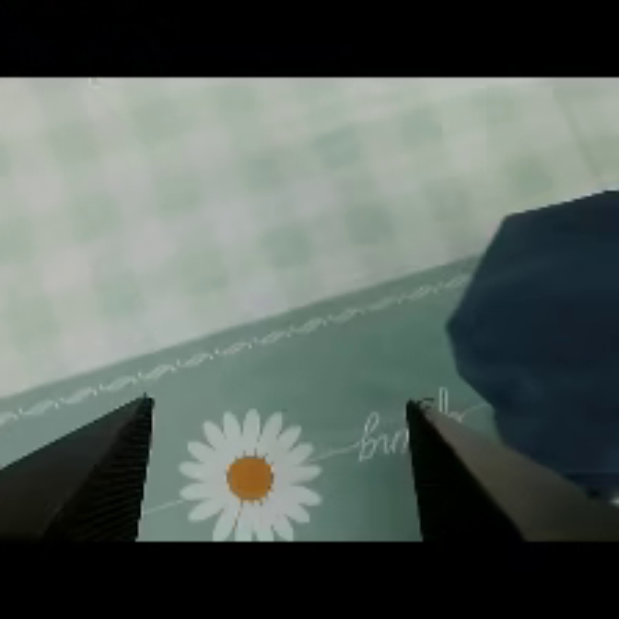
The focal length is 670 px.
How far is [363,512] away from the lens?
21.76 inches

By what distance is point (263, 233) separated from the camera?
59.2cm

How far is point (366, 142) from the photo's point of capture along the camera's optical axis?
2.003ft

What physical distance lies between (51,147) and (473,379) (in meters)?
0.428

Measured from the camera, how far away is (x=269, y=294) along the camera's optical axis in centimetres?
58.2

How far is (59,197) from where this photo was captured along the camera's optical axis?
59.2cm

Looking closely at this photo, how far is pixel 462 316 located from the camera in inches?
22.92

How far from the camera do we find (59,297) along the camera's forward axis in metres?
0.578

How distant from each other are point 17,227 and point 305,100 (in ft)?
0.932

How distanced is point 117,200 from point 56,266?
0.079 meters

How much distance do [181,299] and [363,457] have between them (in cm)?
20.7

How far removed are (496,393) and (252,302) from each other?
0.731 feet

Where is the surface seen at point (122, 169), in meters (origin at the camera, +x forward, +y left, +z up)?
(0.599, 0.149, 0.136)

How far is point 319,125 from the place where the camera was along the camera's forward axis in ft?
2.009

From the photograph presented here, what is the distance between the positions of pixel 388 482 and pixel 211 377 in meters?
0.174

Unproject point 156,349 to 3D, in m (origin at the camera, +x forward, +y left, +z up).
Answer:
(0.572, 0.114, -0.025)

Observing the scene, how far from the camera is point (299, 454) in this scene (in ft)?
1.833

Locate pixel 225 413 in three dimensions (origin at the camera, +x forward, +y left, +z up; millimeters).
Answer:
(563, 54, -79)
